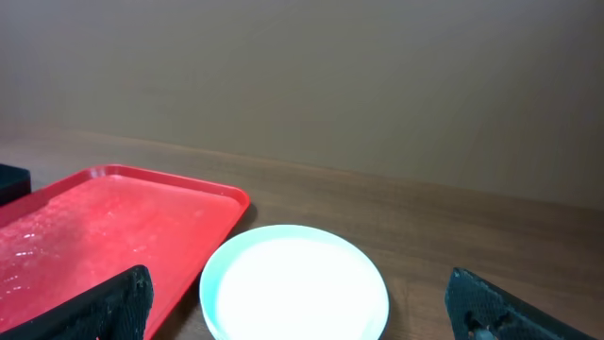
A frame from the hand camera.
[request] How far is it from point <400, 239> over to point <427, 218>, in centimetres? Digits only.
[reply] 8.7
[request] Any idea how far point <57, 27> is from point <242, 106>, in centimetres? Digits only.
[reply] 41.8
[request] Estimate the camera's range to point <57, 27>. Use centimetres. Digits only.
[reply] 62.5
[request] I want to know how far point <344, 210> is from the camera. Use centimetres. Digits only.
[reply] 49.2
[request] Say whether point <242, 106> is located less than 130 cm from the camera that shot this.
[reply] yep
